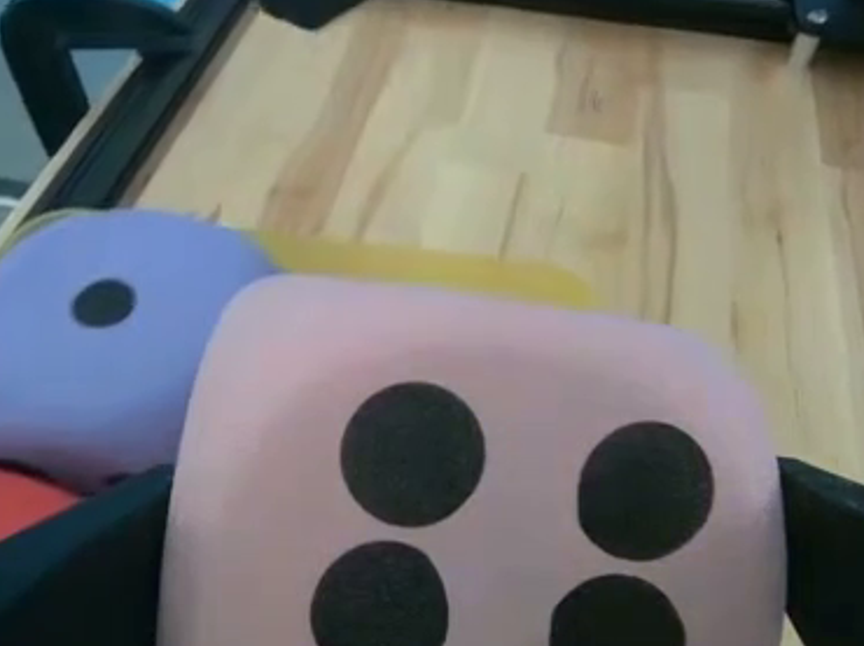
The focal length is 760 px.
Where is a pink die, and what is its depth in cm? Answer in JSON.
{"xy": [472, 577], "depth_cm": 8.8}
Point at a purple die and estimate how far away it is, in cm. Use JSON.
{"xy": [99, 302], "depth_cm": 20.3}
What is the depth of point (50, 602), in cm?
7.2
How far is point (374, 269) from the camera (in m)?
0.320
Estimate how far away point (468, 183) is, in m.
0.352
